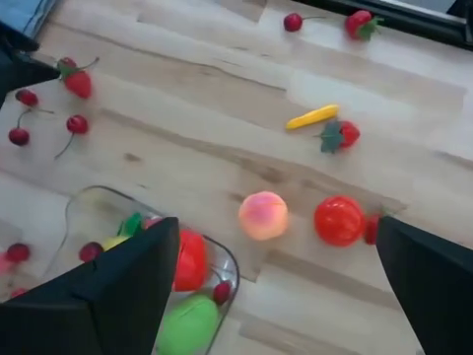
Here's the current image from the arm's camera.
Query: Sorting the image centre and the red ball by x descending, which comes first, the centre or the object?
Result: the object
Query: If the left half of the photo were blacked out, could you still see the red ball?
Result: yes
